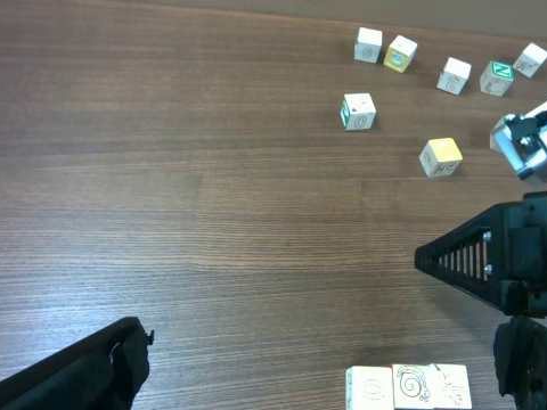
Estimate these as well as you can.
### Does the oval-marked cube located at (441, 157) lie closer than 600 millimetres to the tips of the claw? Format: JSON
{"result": true}

